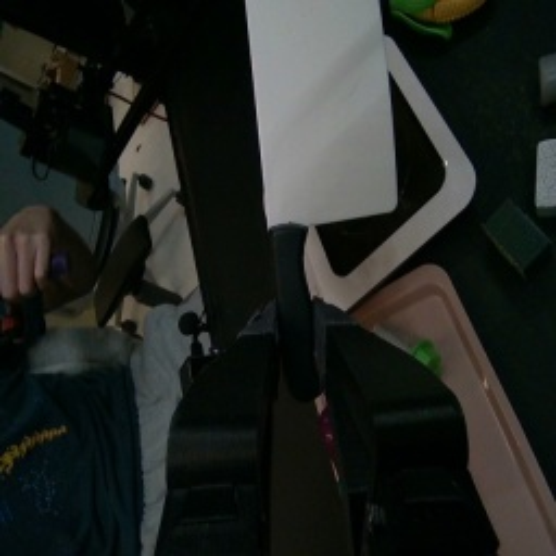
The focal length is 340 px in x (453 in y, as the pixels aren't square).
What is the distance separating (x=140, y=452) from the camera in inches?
23.38

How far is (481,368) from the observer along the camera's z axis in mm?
243

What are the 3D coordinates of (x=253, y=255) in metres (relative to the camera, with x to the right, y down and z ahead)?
(-0.032, -0.019, 0.414)

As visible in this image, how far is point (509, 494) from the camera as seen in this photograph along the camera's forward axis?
0.23 meters

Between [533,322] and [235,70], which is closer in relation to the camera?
[533,322]

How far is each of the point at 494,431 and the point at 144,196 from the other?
186.8 cm

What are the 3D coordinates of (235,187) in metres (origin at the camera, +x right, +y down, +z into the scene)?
(-0.059, -0.088, 0.453)

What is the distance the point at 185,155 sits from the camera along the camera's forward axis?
53.6 cm

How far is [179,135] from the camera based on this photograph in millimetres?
558

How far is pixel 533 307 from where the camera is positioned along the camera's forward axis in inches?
9.40

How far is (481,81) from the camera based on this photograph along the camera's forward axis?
0.28 meters

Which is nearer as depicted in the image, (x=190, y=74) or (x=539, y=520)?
(x=539, y=520)

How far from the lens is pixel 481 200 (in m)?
0.27

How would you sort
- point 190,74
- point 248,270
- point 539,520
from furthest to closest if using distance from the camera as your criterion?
point 190,74 → point 248,270 → point 539,520

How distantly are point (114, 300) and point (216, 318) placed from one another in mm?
319

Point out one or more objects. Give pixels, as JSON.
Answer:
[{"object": "blade", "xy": [322, 111]}]

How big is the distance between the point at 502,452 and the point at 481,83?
0.22 meters

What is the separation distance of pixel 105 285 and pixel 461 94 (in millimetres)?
661
